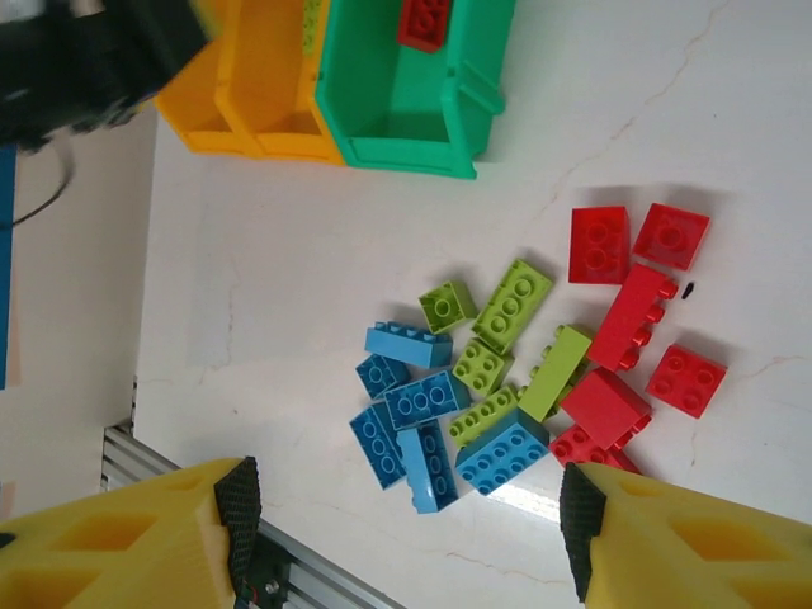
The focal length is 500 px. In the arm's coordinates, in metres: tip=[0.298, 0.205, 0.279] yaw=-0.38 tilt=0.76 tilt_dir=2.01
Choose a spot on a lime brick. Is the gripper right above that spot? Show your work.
Lime brick: at (480, 368)
Where the gripper would land: (650, 367)
Gap right in the picture: about -0.109 m
Gap up in the picture: about -0.006 m
Picture right, in the arm's axes = (cos(yaw), sin(yaw)) = (cos(-0.38), sin(-0.38)) = (0.929, -0.371)
Picture up, in the arm's axes = (-sin(yaw), cos(yaw)) = (0.371, 0.929)
Move = gap right * picture right + gap up * picture up = -0.109 * (0.929, -0.371) + (-0.006) * (0.371, 0.929) = (-0.103, 0.035) m
New position = tip + move = (0.298, 0.205) + (-0.103, 0.035) = (0.195, 0.240) m
Length of the move = sqrt((-0.103)^2 + 0.035^2) = 0.109 m
Lined up (within 0.02 m)? 0.109 >= 0.02, so no
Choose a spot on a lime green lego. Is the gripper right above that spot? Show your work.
Lime green lego: at (523, 291)
Where the gripper would land: (650, 367)
Gap right in the picture: about -0.080 m
Gap up in the picture: about 0.050 m
Picture right, in the arm's axes = (cos(yaw), sin(yaw)) = (cos(-0.38), sin(-0.38)) = (0.929, -0.371)
Picture up, in the arm's axes = (-sin(yaw), cos(yaw)) = (0.371, 0.929)
Move = gap right * picture right + gap up * picture up = -0.080 * (0.929, -0.371) + 0.050 * (0.371, 0.929) = (-0.056, 0.076) m
New position = tip + move = (0.298, 0.205) + (-0.056, 0.076) = (0.242, 0.281) m
Length of the move = sqrt((-0.056)^2 + 0.076^2) = 0.094 m
Lined up (within 0.02 m)? 0.094 >= 0.02, so no
